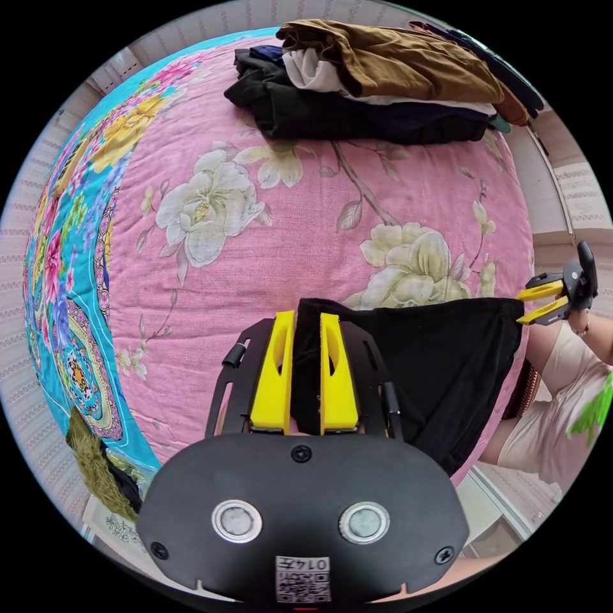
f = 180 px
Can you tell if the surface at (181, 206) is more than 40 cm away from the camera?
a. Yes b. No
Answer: b
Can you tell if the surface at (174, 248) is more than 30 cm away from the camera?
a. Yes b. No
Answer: b
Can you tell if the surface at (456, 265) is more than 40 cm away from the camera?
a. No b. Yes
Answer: a
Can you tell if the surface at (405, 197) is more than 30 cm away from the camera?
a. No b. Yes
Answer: a
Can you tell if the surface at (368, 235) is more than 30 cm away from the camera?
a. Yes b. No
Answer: b
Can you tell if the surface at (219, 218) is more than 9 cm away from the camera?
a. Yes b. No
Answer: a
